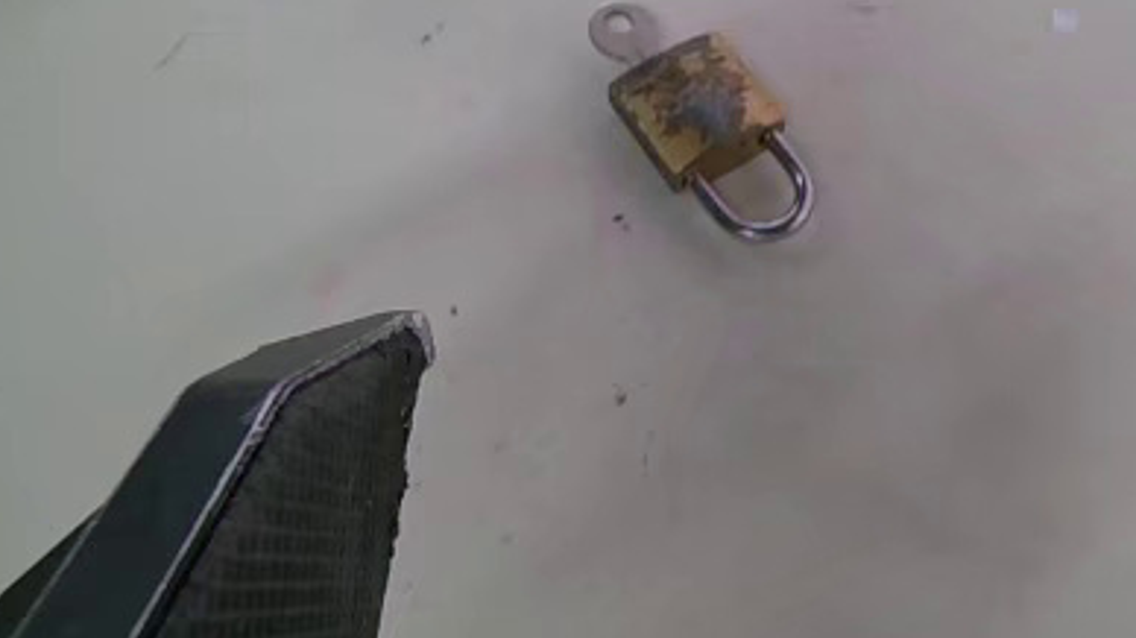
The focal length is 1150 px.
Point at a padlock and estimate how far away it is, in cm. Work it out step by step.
Pixel: (704, 115)
Edge pixels: (649, 160), (753, 74)
Span in the image = sqrt((753 - 649)**2 + (160 - 74)**2) = 135 px
True span ~ 2.3 cm
Depth = focal length * true span / span in the image = 1150 * 2.3 / 135 = 19.6 cm
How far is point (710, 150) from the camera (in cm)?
18.4
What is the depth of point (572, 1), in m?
0.21
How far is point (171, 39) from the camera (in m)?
0.20
